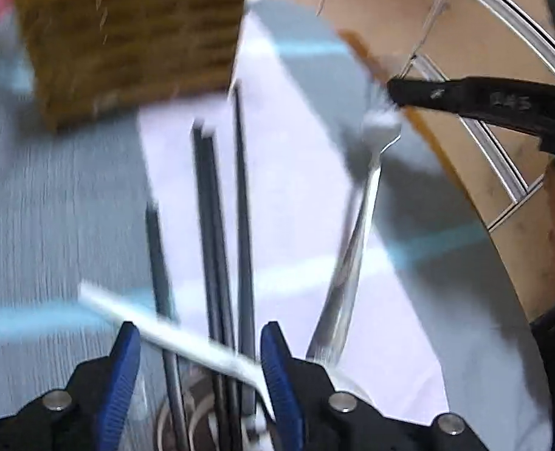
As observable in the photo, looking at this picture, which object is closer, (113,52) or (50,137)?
(113,52)

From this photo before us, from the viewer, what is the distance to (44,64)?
0.16m

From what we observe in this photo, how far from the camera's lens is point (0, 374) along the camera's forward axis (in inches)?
5.37

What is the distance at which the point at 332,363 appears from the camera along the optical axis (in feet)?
0.61

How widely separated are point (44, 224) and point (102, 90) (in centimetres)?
8.9

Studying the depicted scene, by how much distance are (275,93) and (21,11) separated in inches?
7.73

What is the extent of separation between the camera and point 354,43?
1.264 feet

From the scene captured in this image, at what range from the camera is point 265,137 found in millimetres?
259

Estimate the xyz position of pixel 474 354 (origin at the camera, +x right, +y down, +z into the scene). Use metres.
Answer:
(0.127, 0.077, 0.202)

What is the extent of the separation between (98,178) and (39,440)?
0.616 feet

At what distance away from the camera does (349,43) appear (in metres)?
0.38

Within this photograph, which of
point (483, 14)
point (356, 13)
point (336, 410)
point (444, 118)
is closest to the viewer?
point (336, 410)

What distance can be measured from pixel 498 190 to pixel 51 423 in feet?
2.54

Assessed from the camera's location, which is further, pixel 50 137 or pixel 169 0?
pixel 50 137

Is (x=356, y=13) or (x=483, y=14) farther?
(x=356, y=13)

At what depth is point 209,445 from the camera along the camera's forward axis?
153 millimetres

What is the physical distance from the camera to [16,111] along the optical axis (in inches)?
8.70

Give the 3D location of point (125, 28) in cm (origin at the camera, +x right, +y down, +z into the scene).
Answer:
(-7.6, -10.8, 16.9)

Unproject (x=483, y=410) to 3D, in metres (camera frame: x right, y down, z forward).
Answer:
(0.132, 0.108, 0.183)

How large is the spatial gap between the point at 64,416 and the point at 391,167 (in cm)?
25.9

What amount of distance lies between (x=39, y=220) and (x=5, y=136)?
8.2 cm

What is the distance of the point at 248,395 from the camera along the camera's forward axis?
167 mm

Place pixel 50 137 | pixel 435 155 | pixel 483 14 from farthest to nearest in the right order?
pixel 483 14 > pixel 435 155 > pixel 50 137
